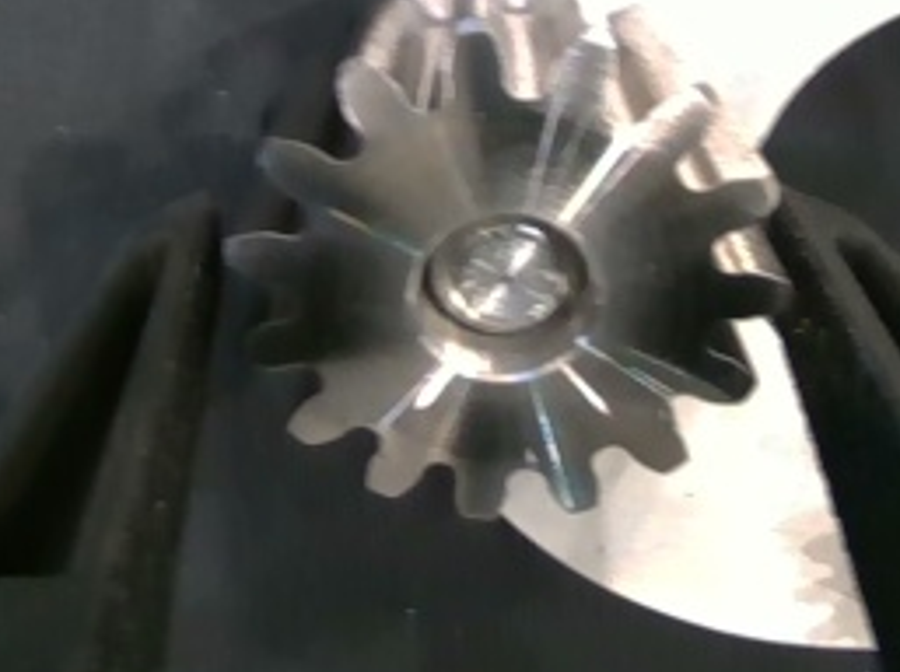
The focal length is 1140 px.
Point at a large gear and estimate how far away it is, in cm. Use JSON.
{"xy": [516, 281], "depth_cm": 10.3}
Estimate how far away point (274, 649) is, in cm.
17.6
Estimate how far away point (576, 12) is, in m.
0.112
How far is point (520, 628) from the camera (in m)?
0.172
